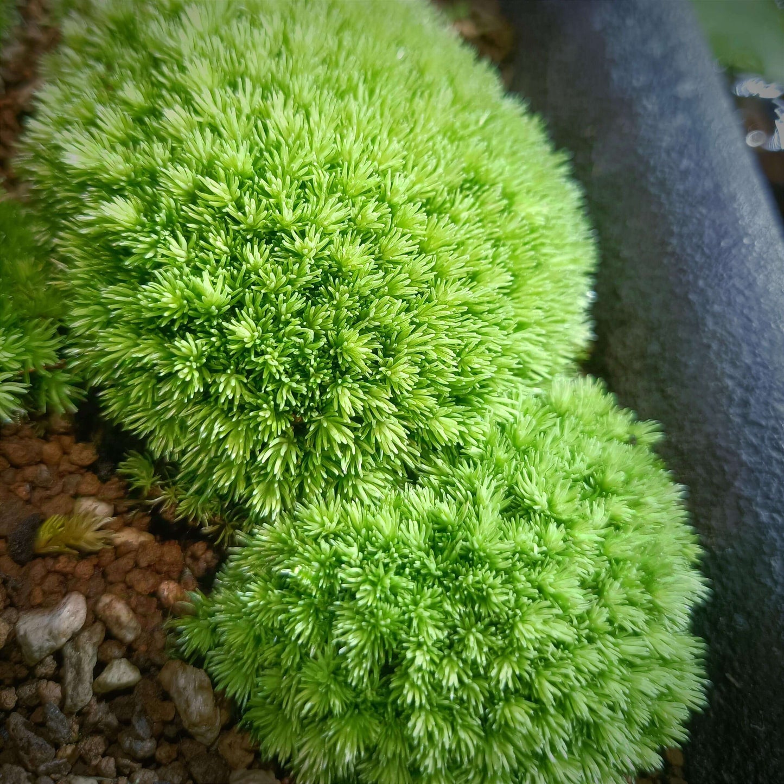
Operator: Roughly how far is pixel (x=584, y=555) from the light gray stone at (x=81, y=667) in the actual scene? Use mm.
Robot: 62
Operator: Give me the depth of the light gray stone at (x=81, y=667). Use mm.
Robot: 90
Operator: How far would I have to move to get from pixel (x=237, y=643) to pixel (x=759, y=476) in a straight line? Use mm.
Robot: 74
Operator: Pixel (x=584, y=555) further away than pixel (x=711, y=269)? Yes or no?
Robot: No
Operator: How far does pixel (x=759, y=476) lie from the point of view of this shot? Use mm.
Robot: 106
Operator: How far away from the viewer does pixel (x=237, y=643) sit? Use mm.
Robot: 90
